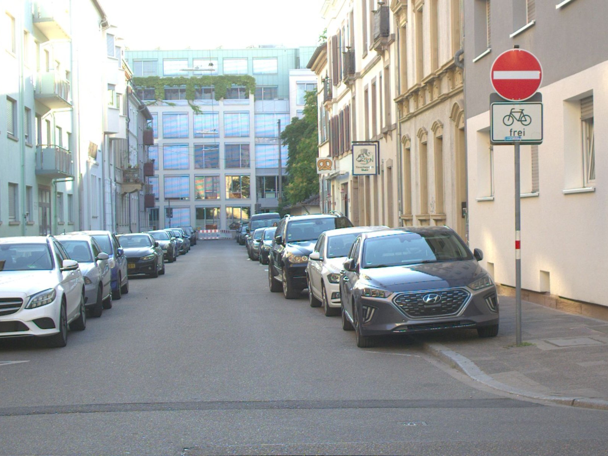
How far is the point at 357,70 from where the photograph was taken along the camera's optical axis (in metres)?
49.2

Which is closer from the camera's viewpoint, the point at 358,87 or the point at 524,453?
the point at 524,453

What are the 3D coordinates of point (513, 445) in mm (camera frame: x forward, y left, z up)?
(8807, -1419, -1461)

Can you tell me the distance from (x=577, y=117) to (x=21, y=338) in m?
8.53

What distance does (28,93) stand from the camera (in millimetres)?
43298

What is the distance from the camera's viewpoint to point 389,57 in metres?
42.3

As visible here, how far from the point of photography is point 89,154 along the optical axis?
59.9 meters

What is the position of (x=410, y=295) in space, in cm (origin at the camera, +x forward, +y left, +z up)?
(1566, -129, -81)

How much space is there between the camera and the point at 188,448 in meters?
8.76

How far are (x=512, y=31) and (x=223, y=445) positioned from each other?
15743 mm

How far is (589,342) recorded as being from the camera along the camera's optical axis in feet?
49.2

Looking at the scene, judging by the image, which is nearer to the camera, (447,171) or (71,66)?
(447,171)

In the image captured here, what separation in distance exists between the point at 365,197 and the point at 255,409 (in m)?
41.7

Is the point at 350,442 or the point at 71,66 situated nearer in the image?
the point at 350,442

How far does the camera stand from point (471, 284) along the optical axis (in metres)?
15.5

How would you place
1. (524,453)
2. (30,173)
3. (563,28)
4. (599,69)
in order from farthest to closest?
(30,173), (563,28), (599,69), (524,453)

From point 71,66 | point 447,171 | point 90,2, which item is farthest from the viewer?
point 90,2

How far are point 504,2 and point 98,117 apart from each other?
42457mm

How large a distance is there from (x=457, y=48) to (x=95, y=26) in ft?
120

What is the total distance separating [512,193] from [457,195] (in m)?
6.66

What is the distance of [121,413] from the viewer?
34.5 feet

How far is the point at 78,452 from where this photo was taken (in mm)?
8568

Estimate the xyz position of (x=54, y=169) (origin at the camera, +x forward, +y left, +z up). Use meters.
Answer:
(47.79, 9.18, 2.14)
